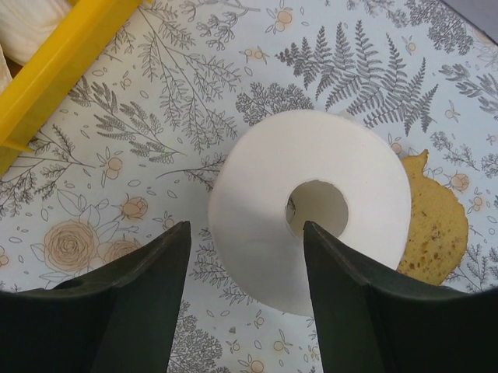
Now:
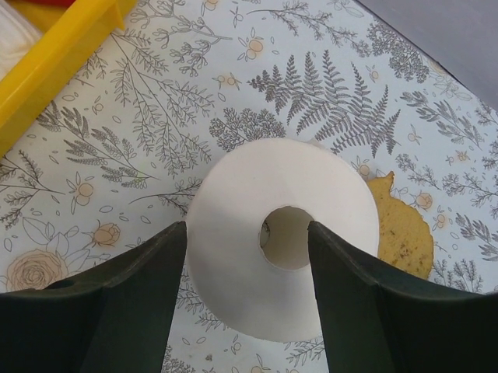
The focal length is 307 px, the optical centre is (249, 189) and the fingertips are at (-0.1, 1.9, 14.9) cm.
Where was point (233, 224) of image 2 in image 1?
[258, 196]
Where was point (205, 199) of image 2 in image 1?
[230, 175]
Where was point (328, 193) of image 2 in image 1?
[357, 167]
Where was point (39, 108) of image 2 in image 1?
[70, 83]
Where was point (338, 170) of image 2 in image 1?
[368, 144]
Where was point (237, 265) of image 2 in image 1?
[261, 238]
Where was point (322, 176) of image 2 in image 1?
[350, 149]
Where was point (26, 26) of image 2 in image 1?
[57, 0]
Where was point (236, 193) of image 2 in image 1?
[261, 165]
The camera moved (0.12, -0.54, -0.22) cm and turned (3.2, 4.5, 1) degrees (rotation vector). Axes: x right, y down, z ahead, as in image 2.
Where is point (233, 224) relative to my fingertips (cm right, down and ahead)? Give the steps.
In image 1: (258, 196)
Lens distortion: small
Corrected for the turn = (258, 196) rotated by (-3.2, -4.5, -1) degrees = (234, 213)
Disparity in y = 213 - 224 = -11 px
Pixels from centre = 213 - 189 = 24 px
Depth = (focal length * move down - pixels from centre * move ahead) / disparity = (307 * (-0.54) - 24 * (-0.22)) / (-11) = (-165.78 - (-5.28)) / (-11) = -160.5 / (-11) = 14.6 cm
Right of the camera = (x - centre x) * depth / focal length = (233 - 249) * 14.6 / 307 = -0.8 cm
Down from the camera = (y - centre y) * depth / focal length = (224 - 189) * 14.6 / 307 = 1.7 cm
Offset = (right, down, depth) - fingertips = (-0.8, 1.7, 14.6) - (-0.1, 1.9, 14.9) = (-0.7, -0.2, -0.3) cm
Is that point where the fingertips would close? yes
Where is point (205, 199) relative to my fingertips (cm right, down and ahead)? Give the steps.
In image 1: (230, 175)
Lens distortion: small
Corrected for the turn = (230, 175) rotated by (-3.2, -4.5, -1) degrees = (206, 193)
Disparity in y = 193 - 199 = -6 px, too small to triangulate
Depth ≈ 15.6 cm
Right of the camera = (x - centre x) * depth / focal length = (205 - 249) * 15.6 / 307 = -2.2 cm
Down from the camera = (y - centre y) * depth / focal length = (199 - 189) * 15.6 / 307 = 0.5 cm
Offset = (right, down, depth) - fingertips = (-2.2, 0.5, 15.6) - (-0.1, 1.9, 14.9) = (-2.1, -1.4, 0.7) cm
Is that point where the fingertips would close? no
